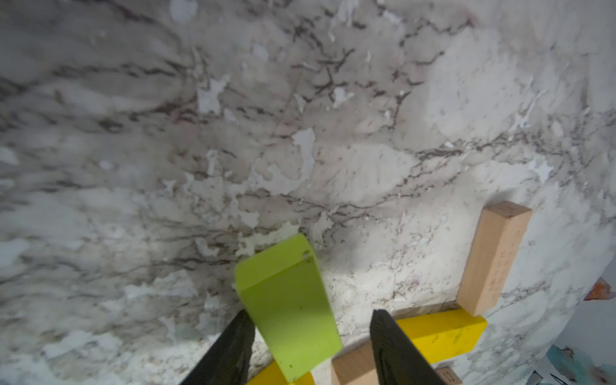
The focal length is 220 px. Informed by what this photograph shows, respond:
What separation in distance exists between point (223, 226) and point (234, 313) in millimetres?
42

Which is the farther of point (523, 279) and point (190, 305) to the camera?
point (523, 279)

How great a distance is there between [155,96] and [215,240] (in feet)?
0.156

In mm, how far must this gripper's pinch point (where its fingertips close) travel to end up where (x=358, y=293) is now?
37

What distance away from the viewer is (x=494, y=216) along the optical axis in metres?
0.126

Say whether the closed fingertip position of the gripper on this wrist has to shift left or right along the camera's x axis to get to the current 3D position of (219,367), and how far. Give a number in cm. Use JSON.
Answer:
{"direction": "left", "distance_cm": 2.8}

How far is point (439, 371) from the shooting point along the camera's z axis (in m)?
0.197

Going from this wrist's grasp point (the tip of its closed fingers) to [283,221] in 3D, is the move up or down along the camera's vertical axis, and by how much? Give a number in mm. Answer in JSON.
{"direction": "up", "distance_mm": 41}

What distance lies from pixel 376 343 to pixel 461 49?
4.56 inches

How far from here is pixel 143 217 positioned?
0.231 ft

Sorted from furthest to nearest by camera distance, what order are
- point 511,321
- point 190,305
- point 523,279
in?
point 511,321
point 523,279
point 190,305

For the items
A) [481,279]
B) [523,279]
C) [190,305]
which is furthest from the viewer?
[523,279]

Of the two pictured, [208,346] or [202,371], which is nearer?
[202,371]

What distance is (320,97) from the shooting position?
0.249 ft

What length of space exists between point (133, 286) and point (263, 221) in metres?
0.050

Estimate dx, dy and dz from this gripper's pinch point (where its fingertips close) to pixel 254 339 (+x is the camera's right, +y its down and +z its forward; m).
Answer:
(-0.028, 0.016, 0.011)

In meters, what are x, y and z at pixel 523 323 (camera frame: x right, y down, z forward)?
(0.239, 0.133, 0.241)

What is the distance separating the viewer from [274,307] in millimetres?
77

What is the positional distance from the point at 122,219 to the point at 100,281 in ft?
0.076

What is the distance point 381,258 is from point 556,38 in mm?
132

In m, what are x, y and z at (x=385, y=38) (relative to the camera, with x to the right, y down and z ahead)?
(0.026, -0.052, 0.076)

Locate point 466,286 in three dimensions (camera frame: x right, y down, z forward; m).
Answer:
(0.111, 0.060, 0.154)

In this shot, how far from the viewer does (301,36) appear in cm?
6.7

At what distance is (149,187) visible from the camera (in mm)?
68

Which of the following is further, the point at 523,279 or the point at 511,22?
the point at 523,279

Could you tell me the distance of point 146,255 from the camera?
0.075 metres

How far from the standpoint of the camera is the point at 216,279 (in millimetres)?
88
